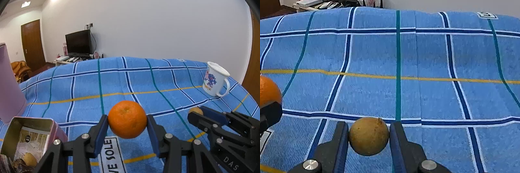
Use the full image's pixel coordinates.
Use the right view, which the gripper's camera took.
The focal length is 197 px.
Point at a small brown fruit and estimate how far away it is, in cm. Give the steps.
Position in the image: (369, 135)
Edges: (369, 117), (369, 156)
Size in the image = 156 - 117 = 39 px
Actual size: about 2.4 cm
Distance = focal length * actual size / size in the image = 197 * 2.4 / 39 = 12.1 cm
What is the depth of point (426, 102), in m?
0.215
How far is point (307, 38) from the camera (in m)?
0.323
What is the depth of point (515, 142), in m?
0.143
